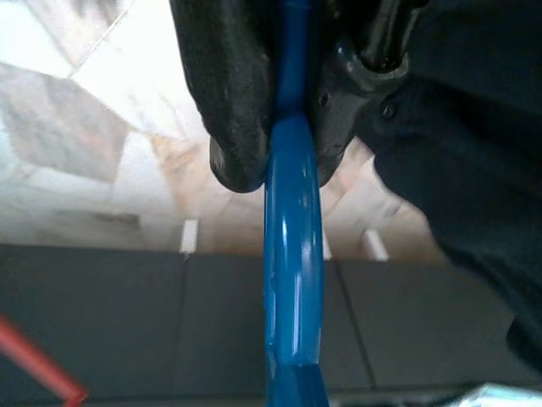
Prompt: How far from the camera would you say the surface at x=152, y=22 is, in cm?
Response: Roughly 66.1 centimeters

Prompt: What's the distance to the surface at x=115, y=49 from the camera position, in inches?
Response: Roughly 27.2 inches

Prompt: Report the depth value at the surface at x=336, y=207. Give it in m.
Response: Roughly 1.068 meters

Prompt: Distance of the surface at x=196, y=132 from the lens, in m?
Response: Roughly 0.844 meters

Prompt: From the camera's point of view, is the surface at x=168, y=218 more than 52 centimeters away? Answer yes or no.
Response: Yes

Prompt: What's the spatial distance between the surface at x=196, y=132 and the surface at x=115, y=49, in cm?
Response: Roughly 24.6 centimeters

